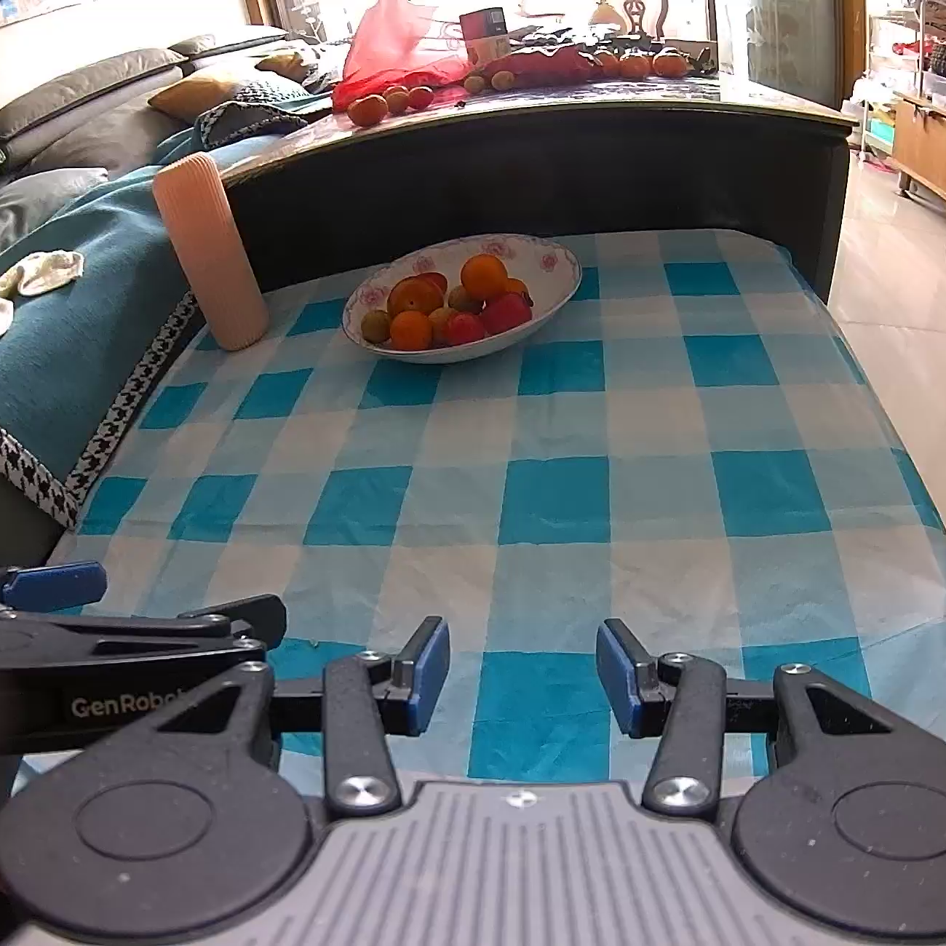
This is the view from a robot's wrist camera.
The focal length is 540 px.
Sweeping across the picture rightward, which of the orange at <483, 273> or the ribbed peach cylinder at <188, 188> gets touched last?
the orange
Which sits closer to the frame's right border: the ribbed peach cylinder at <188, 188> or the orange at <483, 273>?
the orange
